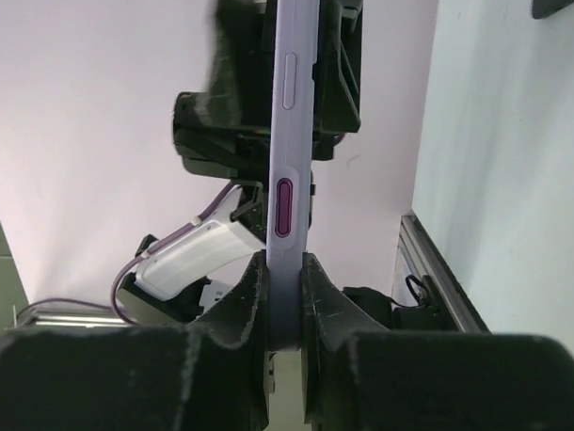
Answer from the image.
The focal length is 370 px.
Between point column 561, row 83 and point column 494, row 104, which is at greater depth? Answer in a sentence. Point column 494, row 104 is deeper.
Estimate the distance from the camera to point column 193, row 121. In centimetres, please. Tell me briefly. 29.5 centimeters.
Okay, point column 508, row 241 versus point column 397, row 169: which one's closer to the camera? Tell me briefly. point column 508, row 241
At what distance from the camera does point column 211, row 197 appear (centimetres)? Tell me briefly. Roughly 78.5 centimeters from the viewpoint.
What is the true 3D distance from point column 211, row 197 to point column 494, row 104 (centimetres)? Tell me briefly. Estimated: 55.6 centimeters.
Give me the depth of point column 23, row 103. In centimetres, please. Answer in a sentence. It's 72.7 centimeters away.
